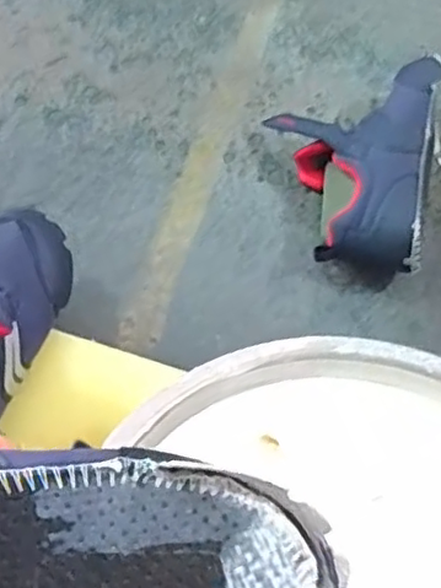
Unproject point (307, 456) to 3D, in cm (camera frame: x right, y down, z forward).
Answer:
(5.2, 9.8, 44.7)

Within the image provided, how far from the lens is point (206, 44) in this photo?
33.47 inches

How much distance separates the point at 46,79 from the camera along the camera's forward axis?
0.780 metres

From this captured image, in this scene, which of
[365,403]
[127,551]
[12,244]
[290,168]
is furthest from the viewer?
[290,168]

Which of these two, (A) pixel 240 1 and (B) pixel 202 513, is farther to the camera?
(A) pixel 240 1

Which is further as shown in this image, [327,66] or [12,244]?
[327,66]

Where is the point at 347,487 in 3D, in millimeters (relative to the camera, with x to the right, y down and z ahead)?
(74, 115, 441)

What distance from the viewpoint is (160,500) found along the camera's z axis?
26.7cm

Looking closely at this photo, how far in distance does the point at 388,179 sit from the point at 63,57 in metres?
0.400

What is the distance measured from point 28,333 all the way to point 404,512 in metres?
0.283

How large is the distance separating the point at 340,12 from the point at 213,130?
0.274 metres

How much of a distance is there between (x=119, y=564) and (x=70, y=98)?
1.982 feet

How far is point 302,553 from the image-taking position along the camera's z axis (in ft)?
0.952

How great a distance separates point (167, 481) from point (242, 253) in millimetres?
425

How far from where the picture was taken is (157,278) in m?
0.646

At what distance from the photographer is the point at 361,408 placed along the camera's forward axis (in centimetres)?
46.0

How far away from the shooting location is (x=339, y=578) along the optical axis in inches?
11.63

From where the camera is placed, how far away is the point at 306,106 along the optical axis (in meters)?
0.796

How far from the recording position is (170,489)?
268 mm

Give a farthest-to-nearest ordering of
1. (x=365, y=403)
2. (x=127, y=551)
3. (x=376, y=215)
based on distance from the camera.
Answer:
1. (x=376, y=215)
2. (x=365, y=403)
3. (x=127, y=551)

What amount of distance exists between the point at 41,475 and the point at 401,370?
0.906 ft

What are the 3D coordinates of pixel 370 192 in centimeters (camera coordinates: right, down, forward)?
(13.1, -9.0, 64.4)

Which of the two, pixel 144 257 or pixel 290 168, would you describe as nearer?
pixel 144 257
